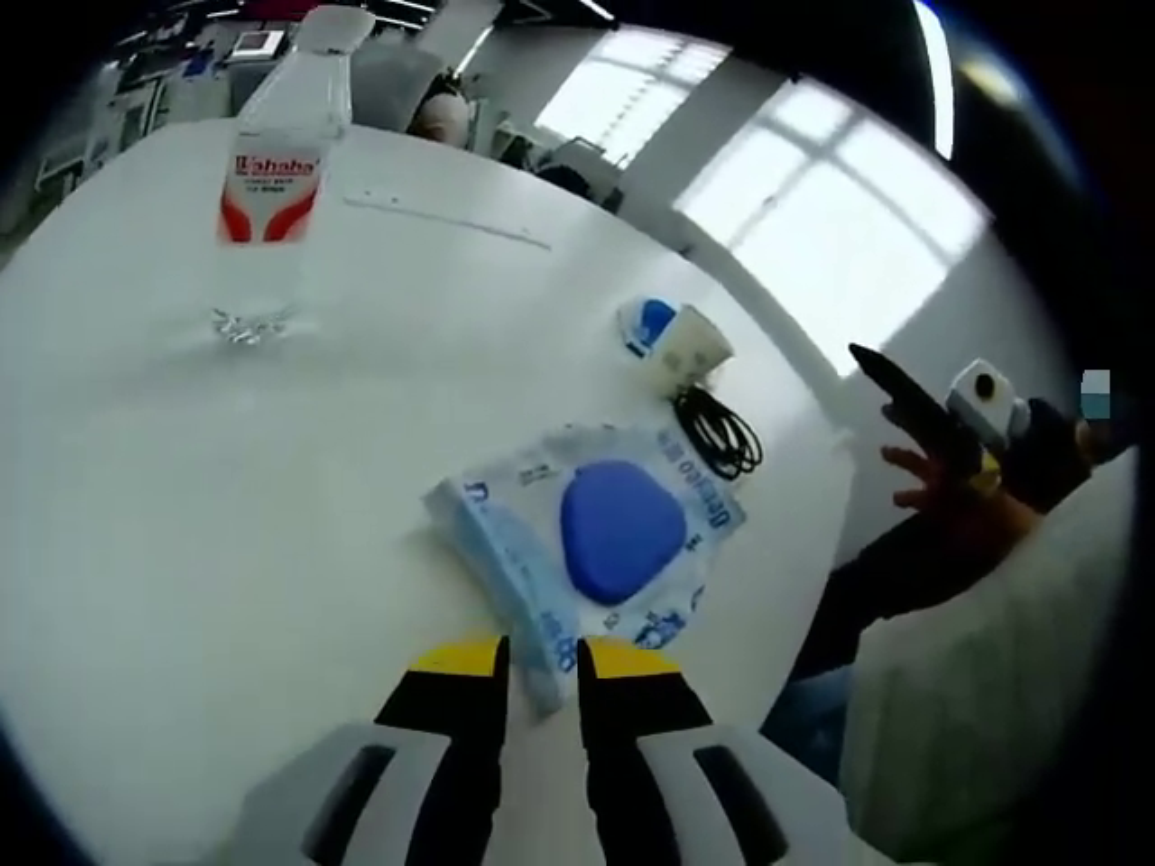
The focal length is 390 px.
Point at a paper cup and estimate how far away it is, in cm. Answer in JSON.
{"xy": [692, 347], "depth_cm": 34.9}
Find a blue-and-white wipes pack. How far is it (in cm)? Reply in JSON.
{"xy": [591, 533], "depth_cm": 19.7}
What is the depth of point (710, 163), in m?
2.08
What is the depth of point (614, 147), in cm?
257.1
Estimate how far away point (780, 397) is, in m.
0.62
